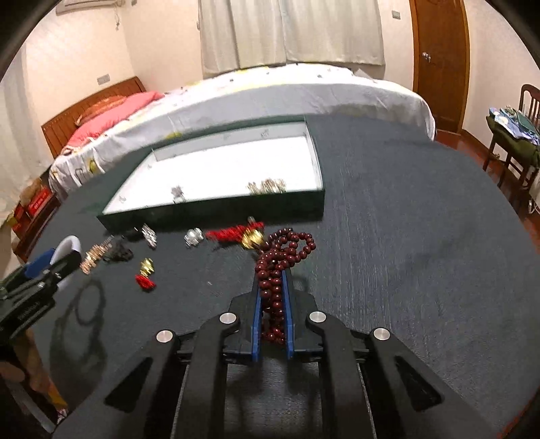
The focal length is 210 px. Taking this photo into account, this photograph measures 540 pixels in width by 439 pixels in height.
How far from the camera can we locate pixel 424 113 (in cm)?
43.3

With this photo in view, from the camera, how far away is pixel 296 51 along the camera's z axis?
51.23 inches

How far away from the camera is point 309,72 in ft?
2.424

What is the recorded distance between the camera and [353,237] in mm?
187

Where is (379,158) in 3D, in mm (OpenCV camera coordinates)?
(166, -106, 278)

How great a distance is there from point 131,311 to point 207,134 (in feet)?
1.086

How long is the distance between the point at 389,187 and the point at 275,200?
150 mm

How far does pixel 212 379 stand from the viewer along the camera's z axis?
45mm

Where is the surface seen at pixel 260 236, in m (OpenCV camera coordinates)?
(-0.012, 0.010, 0.196)

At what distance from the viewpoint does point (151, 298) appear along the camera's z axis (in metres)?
0.170

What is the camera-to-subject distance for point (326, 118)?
17.91 inches

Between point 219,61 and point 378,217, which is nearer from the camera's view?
point 378,217

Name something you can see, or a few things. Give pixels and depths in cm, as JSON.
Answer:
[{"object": "beads", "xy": [275, 266], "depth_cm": 12.4}]

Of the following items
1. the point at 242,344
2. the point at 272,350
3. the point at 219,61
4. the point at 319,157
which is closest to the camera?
the point at 242,344

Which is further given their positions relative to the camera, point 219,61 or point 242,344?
point 219,61

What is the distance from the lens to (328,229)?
0.199 metres

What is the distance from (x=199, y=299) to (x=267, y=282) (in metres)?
0.090

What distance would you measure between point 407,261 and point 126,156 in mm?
812
